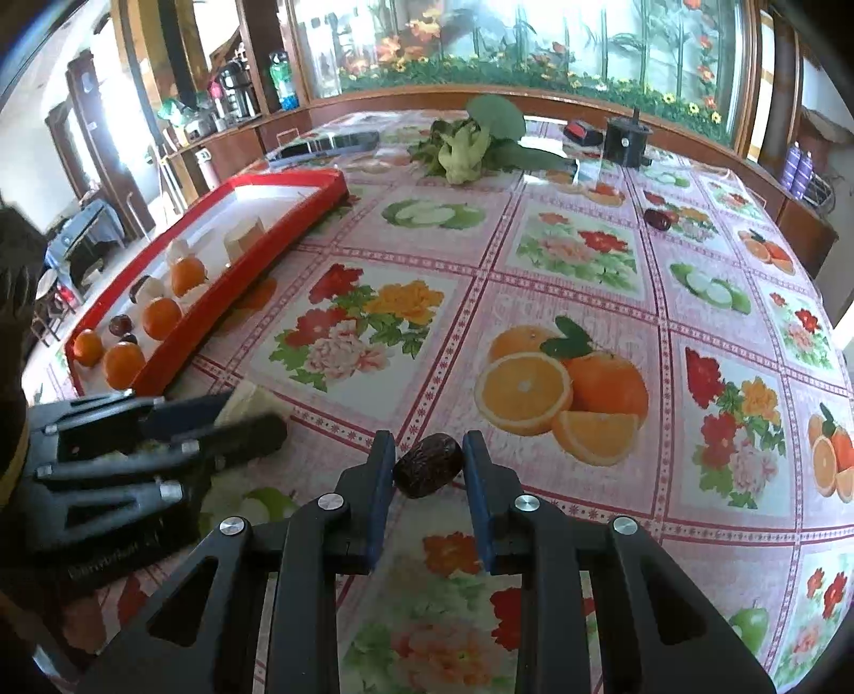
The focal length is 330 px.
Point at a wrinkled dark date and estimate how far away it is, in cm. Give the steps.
Position in the image: (434, 461)
Opposite edges: (401, 490), (456, 442)
Size in pixels = √((456 - 401)² + (490 - 442)²) = 73 px
Actual size ≈ 2.6 cm
Depth = focal length · actual size / size in pixels = 330 · 2.6 / 73 = 11.8 cm
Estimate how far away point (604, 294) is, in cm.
18.1
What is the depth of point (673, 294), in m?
0.177
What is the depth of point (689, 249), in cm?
20.9
